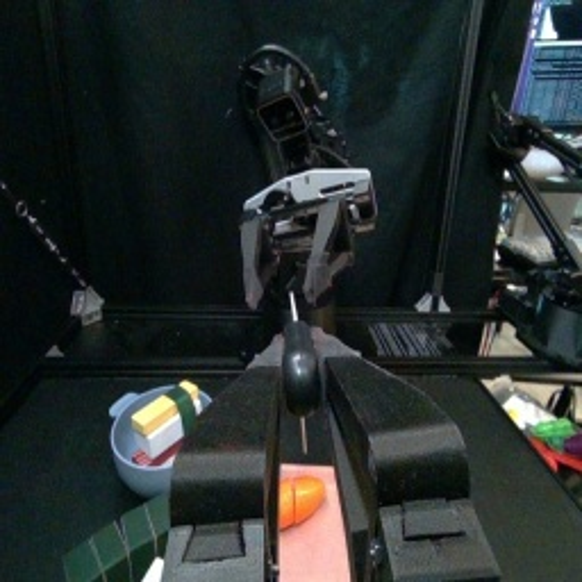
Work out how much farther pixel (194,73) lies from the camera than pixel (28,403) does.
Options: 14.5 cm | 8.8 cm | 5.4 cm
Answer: 14.5 cm
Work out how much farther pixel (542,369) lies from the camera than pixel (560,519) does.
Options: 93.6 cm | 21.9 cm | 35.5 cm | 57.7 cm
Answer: 21.9 cm
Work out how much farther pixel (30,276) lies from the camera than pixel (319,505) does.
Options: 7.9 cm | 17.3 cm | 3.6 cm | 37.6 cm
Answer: 17.3 cm
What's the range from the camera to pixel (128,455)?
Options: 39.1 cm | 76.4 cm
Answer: 39.1 cm
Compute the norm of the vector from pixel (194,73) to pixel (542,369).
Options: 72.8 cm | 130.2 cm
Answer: 72.8 cm
